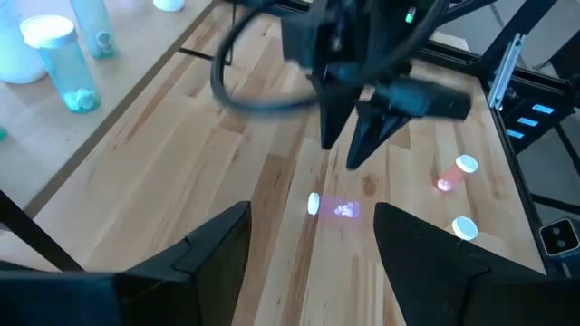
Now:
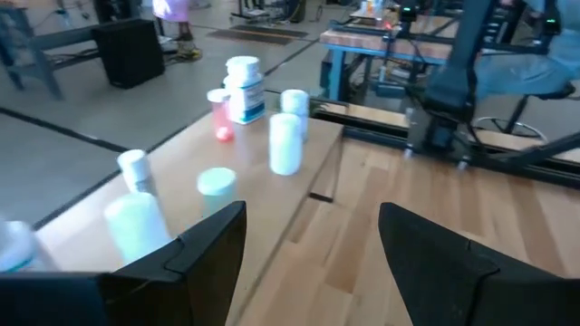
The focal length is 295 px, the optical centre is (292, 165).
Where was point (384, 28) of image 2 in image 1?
out of view
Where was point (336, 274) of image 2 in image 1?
[229, 121]
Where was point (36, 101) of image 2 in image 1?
out of view
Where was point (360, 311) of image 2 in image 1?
[248, 146]
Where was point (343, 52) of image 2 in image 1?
out of view
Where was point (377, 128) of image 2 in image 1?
[281, 0]
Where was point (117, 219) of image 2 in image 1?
out of view
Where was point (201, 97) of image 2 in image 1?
out of view
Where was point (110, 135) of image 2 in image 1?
out of view
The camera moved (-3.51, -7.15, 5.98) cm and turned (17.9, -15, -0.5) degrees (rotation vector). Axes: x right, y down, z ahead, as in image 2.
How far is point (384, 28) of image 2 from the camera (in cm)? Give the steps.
In image 1: out of view, so can't triangulate
Depth by eye ≈ 166.9 cm
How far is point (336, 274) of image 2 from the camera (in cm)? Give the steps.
In image 1: (229, 121)
Lens distortion: small
With the camera's turn undone = (229, 121) rotated by (-17.9, 15, 0.5) degrees = (308, 214)
Parallax in y = 214 - 274 = -60 px
Pixels from centre = 214 - 165 = 49 px
Depth = (focal length × move down - pixels from centre × move ahead) / parallax = (295 × (-7.15) - 49 × 5.98) / (-60) = (-2109.25 - 293.02) / (-60) = -2402.27 / (-60) = 40.0 cm
